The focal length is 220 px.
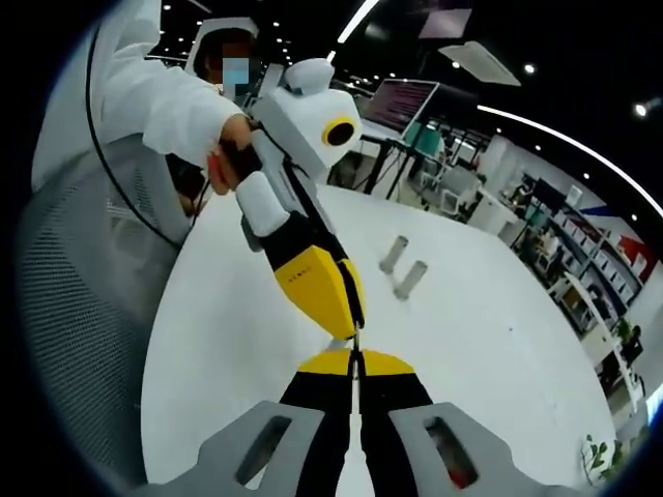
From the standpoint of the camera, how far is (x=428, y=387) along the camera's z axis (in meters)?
0.211

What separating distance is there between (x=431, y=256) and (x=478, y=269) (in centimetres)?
17.2

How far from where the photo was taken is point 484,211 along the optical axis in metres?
2.789

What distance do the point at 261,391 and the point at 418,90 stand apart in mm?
809

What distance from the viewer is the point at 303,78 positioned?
0.112m

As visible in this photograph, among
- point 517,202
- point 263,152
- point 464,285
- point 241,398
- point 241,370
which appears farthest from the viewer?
point 517,202

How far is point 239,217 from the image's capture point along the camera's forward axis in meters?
0.338

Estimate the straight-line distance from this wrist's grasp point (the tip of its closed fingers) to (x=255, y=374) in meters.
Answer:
0.108

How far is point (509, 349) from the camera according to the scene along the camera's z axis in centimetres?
30.5

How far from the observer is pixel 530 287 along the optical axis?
61.2 cm

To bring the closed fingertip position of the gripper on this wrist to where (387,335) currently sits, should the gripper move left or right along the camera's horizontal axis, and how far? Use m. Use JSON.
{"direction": "right", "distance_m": 0.048}

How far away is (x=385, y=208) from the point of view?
23.37 inches

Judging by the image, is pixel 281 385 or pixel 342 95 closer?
pixel 342 95

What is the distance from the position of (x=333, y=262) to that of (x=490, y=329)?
383mm

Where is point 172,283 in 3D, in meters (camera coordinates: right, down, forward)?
(-0.204, 0.034, 0.197)

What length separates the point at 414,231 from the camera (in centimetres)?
54.1

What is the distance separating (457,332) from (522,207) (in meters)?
4.004

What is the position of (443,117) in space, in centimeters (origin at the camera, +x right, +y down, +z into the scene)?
(80.0, -112.2, 142.9)

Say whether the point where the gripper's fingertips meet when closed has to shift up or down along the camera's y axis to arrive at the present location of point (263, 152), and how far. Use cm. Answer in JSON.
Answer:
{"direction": "up", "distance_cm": 12.1}

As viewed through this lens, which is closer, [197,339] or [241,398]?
[241,398]

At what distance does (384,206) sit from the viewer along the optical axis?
0.602 m

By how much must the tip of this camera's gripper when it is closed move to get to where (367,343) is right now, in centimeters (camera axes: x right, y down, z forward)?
(2.0, 4.2, 11.4)

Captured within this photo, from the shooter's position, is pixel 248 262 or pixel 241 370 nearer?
pixel 241 370

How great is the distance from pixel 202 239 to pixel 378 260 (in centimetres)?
28.8

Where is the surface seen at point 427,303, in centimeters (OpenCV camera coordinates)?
(13.1, 8.1, 33.3)

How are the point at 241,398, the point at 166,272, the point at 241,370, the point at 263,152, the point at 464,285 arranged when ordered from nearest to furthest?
the point at 263,152, the point at 241,398, the point at 241,370, the point at 166,272, the point at 464,285

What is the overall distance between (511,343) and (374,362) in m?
0.411
